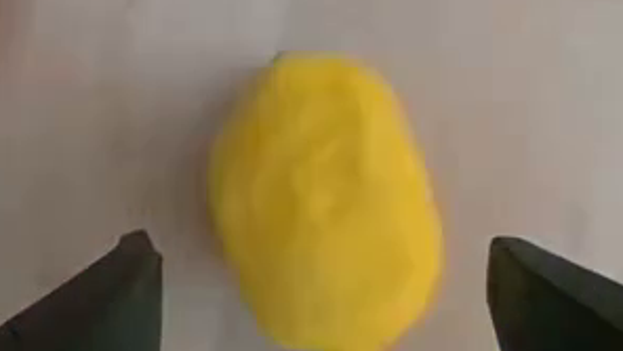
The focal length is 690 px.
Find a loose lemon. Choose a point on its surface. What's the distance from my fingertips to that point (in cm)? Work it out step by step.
Where the fingertips would meet: at (327, 264), depth ≈ 10.9 cm
Loose lemon: at (325, 211), depth ≈ 13.5 cm
Ahead = object depth − fingertip depth = 13.5 − 10.9 = 2.6 cm
Right of the fingertips ≈ 0.2 cm
Down from the fingertips ≈ -0.6 cm
Total distance = √(ahead² + right² + down²) = √(2.6² + 0.2² + (-0.6)²) = 2.7 cm
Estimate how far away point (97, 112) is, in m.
0.168
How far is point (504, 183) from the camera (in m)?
0.190
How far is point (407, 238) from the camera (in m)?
0.138
